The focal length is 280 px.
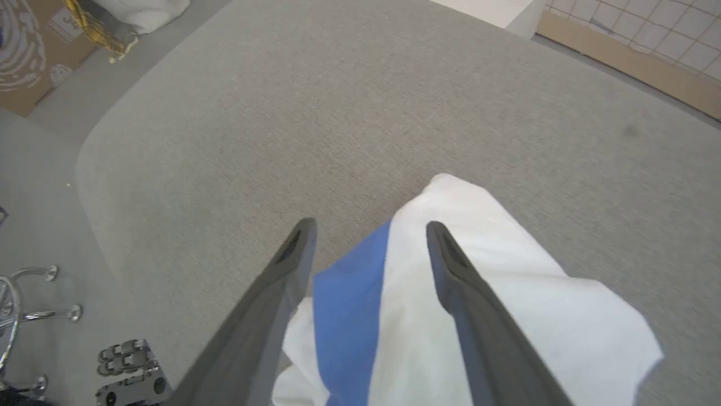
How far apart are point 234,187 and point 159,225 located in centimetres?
9.7

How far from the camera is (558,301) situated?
0.148m

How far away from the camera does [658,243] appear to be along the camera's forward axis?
0.177m

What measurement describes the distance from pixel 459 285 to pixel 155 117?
419 millimetres

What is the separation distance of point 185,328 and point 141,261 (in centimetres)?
9.7

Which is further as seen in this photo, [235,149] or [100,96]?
[100,96]

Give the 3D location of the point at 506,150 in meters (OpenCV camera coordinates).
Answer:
(0.116, -0.042, 0.223)

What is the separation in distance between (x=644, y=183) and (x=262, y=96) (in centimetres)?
34.9

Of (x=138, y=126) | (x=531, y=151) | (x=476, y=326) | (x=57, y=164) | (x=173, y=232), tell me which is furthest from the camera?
(x=57, y=164)

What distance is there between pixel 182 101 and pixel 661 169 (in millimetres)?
480

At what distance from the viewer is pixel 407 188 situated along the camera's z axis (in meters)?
0.226

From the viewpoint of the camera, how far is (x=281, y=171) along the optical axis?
0.261m

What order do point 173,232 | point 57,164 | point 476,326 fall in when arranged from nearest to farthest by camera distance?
point 476,326
point 173,232
point 57,164

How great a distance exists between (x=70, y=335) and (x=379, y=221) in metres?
1.218

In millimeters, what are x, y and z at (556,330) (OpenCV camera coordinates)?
(104, 68, 145)

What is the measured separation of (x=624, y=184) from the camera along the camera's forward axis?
19.5 centimetres

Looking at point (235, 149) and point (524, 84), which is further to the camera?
point (235, 149)

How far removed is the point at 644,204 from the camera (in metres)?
0.188

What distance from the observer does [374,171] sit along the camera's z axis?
0.782ft

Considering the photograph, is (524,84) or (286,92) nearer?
(524,84)

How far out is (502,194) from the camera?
20.9 centimetres

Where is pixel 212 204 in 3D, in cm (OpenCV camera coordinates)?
(-14.6, 0.2, 27.2)

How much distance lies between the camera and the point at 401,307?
0.162 meters
